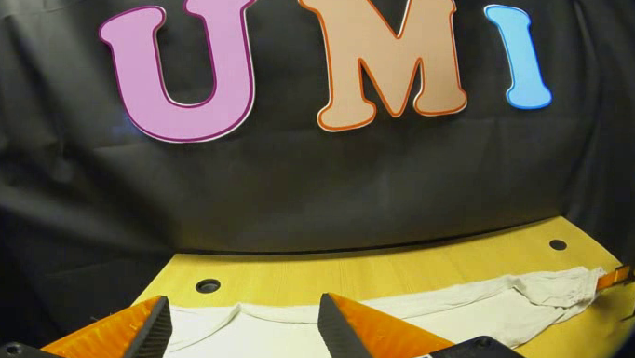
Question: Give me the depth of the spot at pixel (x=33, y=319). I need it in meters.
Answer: 0.458 m

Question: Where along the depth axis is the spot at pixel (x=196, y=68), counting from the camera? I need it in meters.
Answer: 0.466 m

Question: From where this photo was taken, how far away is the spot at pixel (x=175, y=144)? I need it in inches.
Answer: 20.2 in

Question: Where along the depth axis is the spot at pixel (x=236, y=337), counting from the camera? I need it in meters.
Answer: 0.415 m

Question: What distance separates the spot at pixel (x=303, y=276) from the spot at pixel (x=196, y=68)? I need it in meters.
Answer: 0.514 m

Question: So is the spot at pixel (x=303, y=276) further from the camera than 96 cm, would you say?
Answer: no

